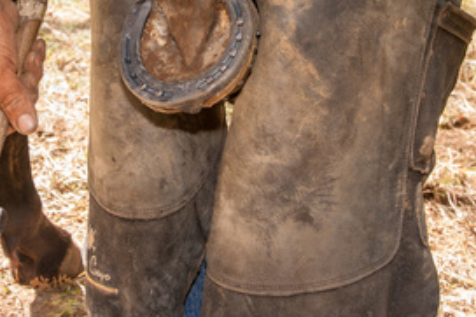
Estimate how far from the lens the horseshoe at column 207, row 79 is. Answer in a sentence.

The distance between the lens and the horseshoe at column 207, row 79 is 120.3 cm.

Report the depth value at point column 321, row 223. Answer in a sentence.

Point column 321, row 223 appears at a camera distance of 116.5 cm.

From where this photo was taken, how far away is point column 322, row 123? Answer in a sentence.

The picture puts point column 322, row 123 at a depth of 116.1 cm.

